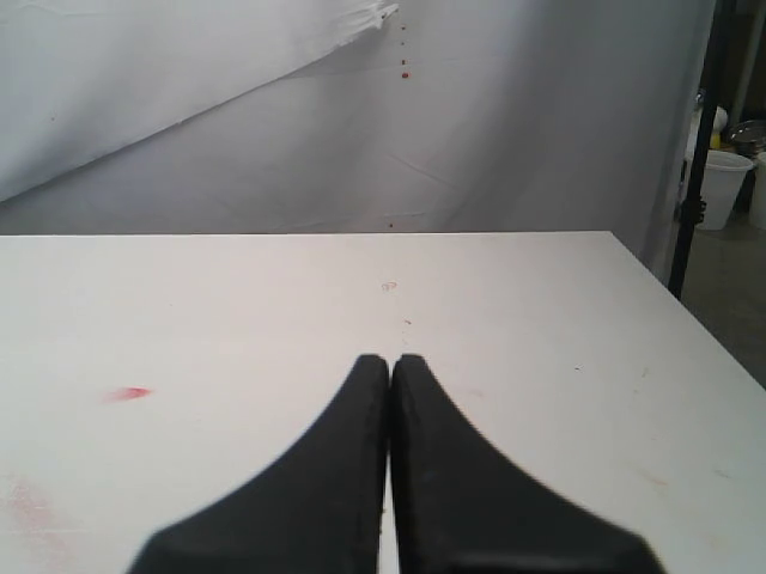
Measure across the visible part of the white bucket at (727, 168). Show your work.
Real size ≈ 36.3 cm
Opposite edges: (717, 228), (731, 153)
Size in the image = √((731 - 717)² + (228 - 153)²) = 76 px
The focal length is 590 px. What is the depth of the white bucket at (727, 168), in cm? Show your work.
Depth = focal length × real size / size in the image = 590 × 36.3 / 76 = 281.8 cm
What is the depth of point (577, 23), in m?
0.898
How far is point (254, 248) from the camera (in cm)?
66.6
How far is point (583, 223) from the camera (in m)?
1.042
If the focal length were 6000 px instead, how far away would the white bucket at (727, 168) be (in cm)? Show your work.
Depth = focal length × real size / size in the image = 6000 × 36.3 / 76 = 2865.8 cm
